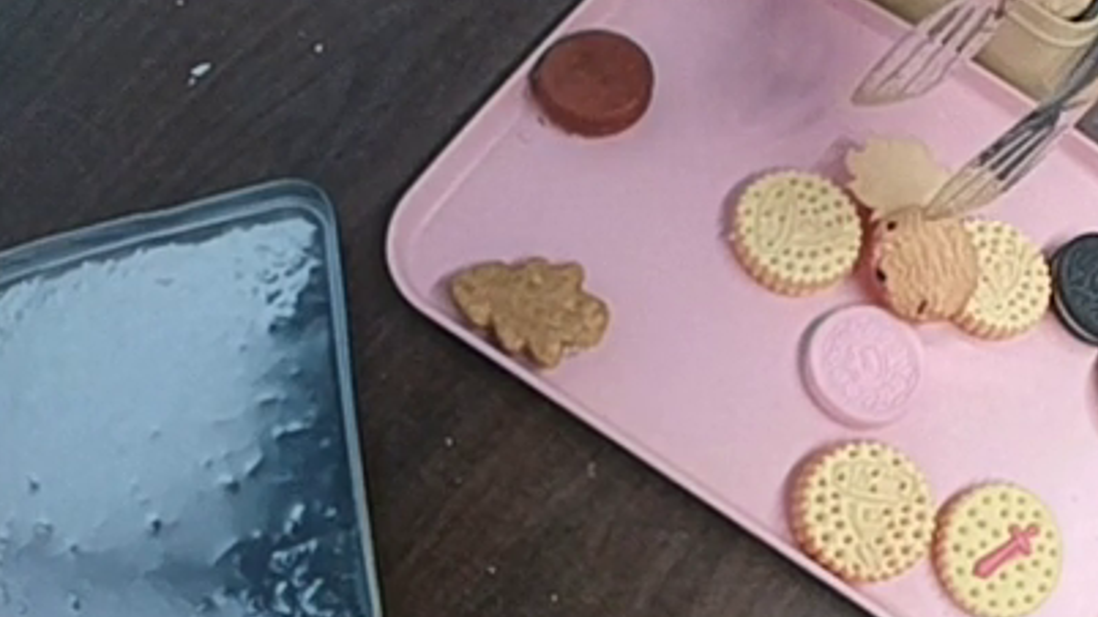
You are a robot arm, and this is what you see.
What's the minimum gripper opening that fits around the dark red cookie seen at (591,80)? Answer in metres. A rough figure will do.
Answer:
0.05m
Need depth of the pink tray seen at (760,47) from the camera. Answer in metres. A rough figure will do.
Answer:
0.36m
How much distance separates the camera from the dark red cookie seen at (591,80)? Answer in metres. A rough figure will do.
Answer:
0.33m
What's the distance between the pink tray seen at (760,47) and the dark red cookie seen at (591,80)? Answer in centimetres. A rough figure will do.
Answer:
8cm
